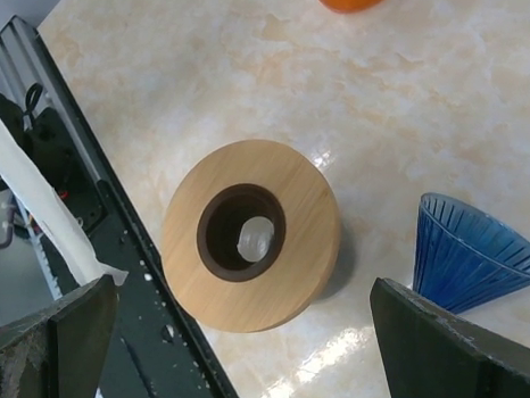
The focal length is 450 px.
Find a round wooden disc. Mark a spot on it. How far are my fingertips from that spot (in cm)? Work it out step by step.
Where the fingertips would meet: at (243, 288), depth ≈ 14.9 cm
Round wooden disc: at (256, 297), depth ≈ 25.8 cm
Forward = object depth − fingertip depth = 25.8 − 14.9 = 10.9 cm
Right of the fingertips ≈ 0.5 cm
Down from the fingertips ≈ 2.0 cm
Total distance = √(forward² + right² + down²) = √(10.9² + 0.5² + 2.0²) = 11.1 cm
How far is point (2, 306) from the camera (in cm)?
56.8
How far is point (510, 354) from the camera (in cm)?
8.5
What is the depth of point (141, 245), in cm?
49.3
